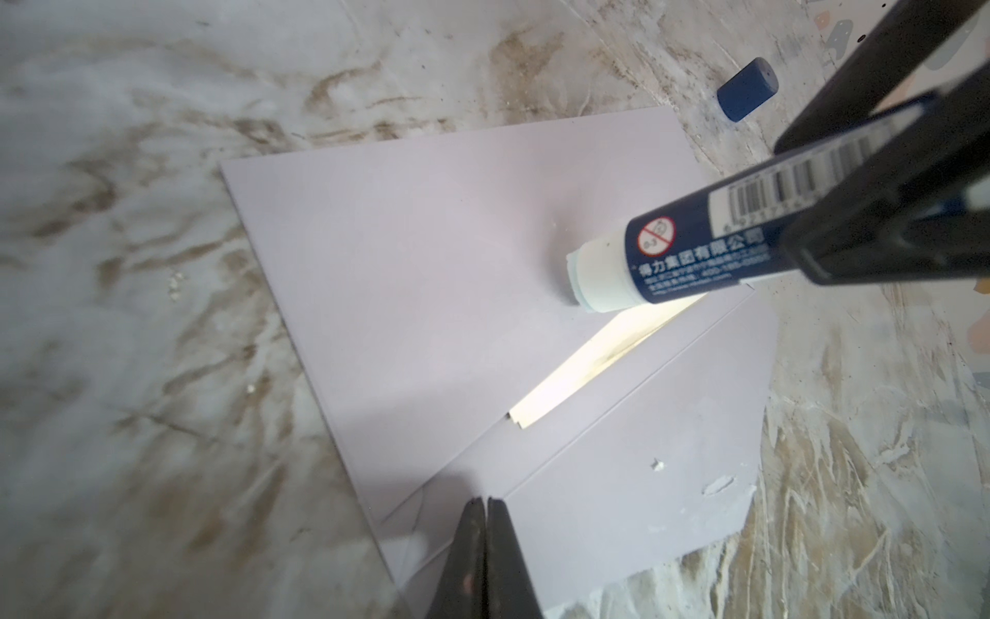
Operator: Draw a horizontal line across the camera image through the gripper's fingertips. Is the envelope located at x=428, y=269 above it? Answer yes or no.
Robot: Yes
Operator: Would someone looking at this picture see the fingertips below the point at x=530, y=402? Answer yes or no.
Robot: Yes
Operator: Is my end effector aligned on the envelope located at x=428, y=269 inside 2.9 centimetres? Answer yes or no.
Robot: No
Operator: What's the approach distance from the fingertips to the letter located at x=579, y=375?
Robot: 0.045 metres
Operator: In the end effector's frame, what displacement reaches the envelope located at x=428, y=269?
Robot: 0.017 metres left, then 0.054 metres up, then 0.045 metres forward
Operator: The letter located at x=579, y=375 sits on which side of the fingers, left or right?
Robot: Right
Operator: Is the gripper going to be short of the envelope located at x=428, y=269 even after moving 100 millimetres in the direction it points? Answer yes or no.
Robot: No
